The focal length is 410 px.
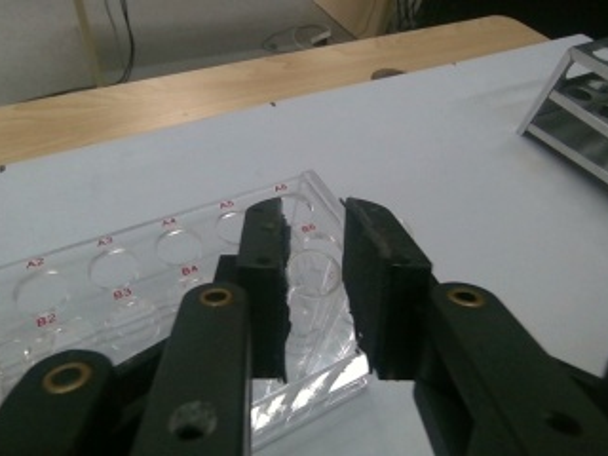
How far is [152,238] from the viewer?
14.9cm

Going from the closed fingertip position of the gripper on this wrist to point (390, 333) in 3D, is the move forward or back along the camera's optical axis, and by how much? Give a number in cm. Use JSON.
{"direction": "back", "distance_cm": 3.0}

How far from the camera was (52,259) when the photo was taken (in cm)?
13.8

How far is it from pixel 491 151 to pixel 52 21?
6.779ft

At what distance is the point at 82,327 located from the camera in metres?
0.121

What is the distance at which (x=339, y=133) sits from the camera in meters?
0.320

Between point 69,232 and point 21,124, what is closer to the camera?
point 69,232

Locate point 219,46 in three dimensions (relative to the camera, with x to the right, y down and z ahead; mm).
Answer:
(-364, -778, 1741)

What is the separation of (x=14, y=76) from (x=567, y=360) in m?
1.826

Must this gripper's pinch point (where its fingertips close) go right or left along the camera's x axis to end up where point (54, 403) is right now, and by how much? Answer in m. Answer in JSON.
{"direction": "left", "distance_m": 0.033}

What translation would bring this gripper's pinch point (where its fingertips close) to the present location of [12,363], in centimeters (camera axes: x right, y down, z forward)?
(-8.7, 3.8, 0.3)

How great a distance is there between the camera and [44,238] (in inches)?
8.83

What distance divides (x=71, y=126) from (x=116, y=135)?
3.9cm

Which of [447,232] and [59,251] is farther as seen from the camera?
[447,232]

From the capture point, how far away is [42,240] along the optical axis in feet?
0.731

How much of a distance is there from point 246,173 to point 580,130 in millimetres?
254

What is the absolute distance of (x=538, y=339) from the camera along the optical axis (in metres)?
0.229

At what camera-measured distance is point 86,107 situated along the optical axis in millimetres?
334

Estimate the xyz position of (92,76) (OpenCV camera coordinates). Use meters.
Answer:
(-0.762, -0.543, 1.421)

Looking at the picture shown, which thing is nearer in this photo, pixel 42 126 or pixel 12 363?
pixel 12 363

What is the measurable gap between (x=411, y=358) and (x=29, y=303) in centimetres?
11.9

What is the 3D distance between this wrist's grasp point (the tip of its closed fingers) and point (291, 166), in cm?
18.3

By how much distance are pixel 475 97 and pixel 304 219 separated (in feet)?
0.933

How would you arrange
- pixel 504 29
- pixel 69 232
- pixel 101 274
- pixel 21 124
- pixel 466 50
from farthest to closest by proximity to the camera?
pixel 504 29 → pixel 466 50 → pixel 21 124 → pixel 69 232 → pixel 101 274

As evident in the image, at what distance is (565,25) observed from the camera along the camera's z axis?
1.030 metres

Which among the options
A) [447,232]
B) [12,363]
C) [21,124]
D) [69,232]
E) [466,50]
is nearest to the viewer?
[12,363]

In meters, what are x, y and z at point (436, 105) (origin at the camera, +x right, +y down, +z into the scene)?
(0.112, -0.105, 0.363)
